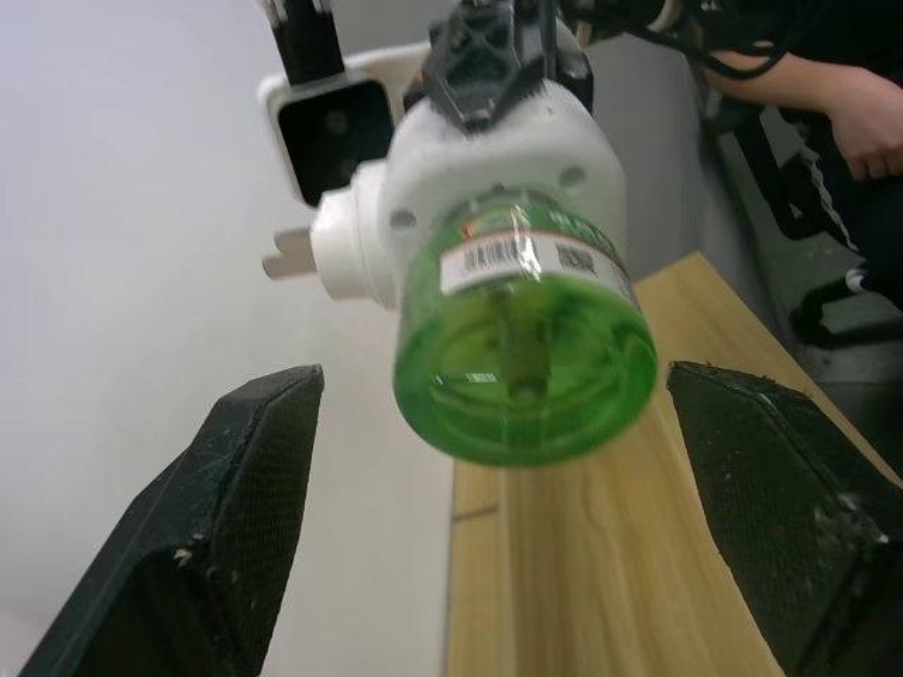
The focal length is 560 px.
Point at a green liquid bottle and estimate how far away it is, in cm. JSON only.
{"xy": [525, 360], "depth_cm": 9.7}
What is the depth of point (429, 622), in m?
0.379
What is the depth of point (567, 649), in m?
0.328
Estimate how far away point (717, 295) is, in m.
0.501
